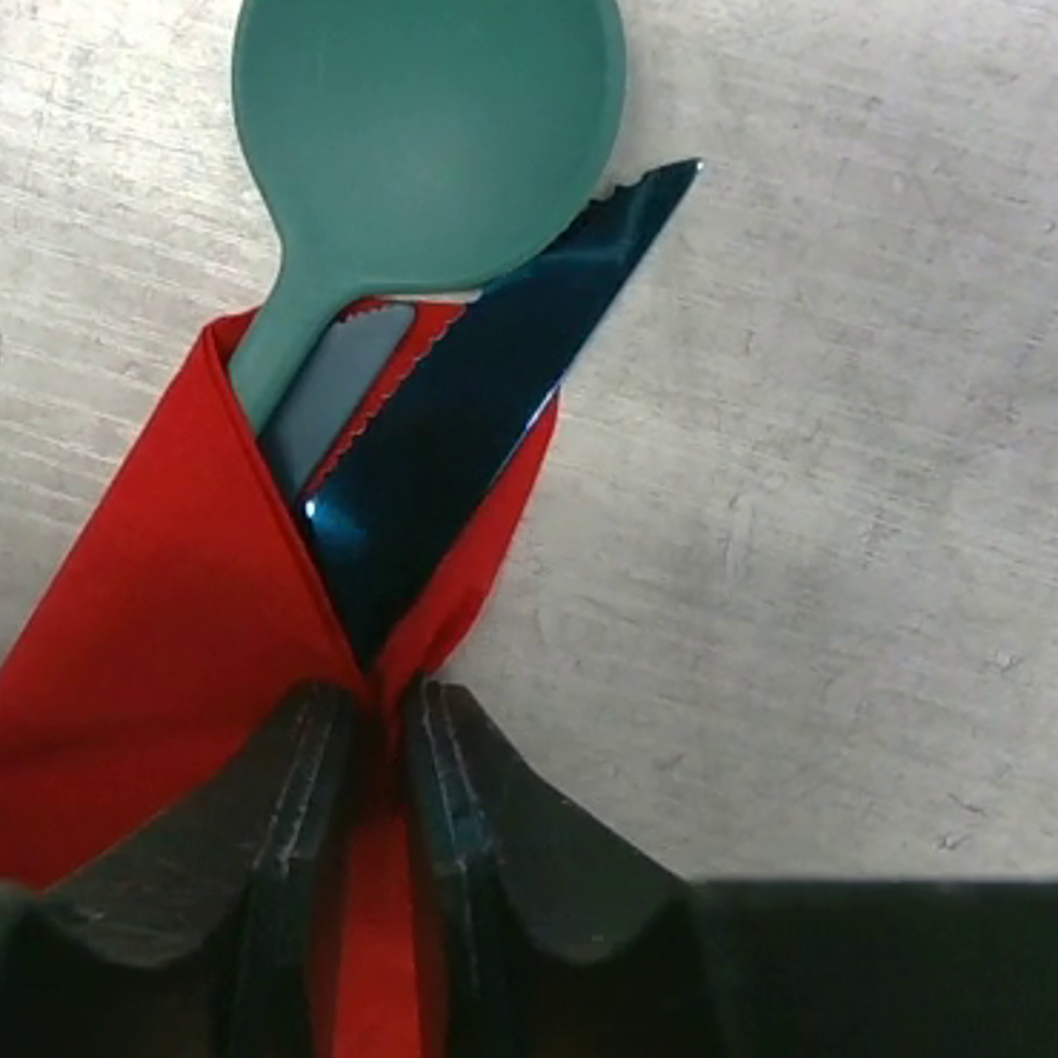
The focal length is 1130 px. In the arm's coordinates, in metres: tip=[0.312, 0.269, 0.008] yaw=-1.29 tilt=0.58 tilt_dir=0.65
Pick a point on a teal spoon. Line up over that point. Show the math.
Teal spoon: pixel (427, 44)
Going straight down, the gripper lands at: (358, 689)
Offset right in the picture ≈ 0.010 m
Offset up in the picture ≈ 0.077 m
Picture right, in the arm's axes = (cos(yaw), sin(yaw)) = (cos(-1.29), sin(-1.29)) = (0.277, -0.961)
Picture up, in the arm's axes = (-sin(yaw), cos(yaw)) = (0.961, 0.277)
Move = offset right * picture right + offset up * picture up = 0.010 * (0.277, -0.961) + 0.077 * (0.961, 0.277) = (0.077, 0.012) m
Target = tip + move = (0.312, 0.269) + (0.077, 0.012) = (0.389, 0.281) m
Length of the move = sqrt(0.077^2 + 0.012^2) = 0.078 m
Lined up already (within 0.02 m)? 0.078 >= 0.02, so no
